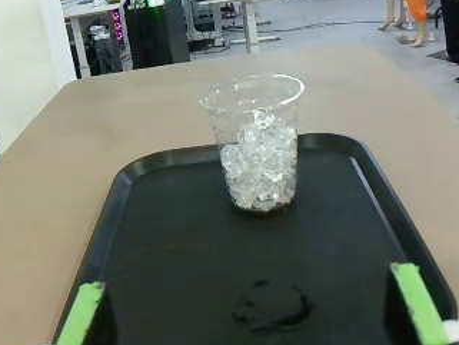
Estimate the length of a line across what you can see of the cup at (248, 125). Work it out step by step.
Physical span ≈ 11.3 cm
Opposite edges: (242, 208), (253, 76)
Span in the image = √((253 − 242)² + (208 − 76)²) = 132 px
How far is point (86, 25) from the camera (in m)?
3.643
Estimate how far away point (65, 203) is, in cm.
52.0
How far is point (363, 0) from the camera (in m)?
5.391
